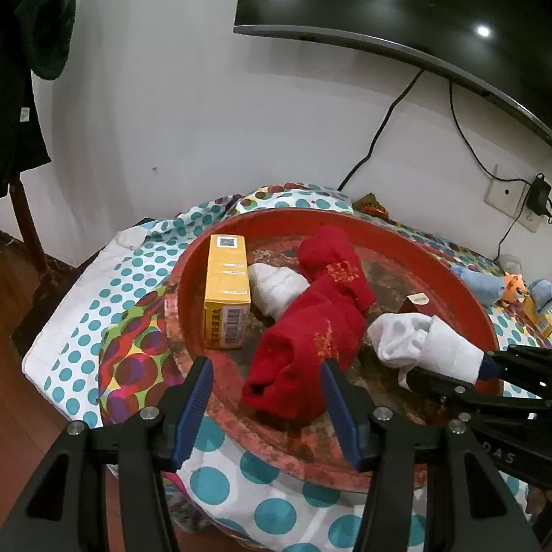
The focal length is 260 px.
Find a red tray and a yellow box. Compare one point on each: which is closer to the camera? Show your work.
Red tray: at (398, 269), depth ≈ 32.4 cm
Yellow box: at (228, 290), depth ≈ 17.5 cm
Comparison: 17.5 < 32.4
Closer: yellow box
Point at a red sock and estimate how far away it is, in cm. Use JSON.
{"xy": [323, 325], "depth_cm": 15.8}
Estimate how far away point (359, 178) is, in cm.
44.4
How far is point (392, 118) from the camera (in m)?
0.349
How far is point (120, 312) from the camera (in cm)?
40.2
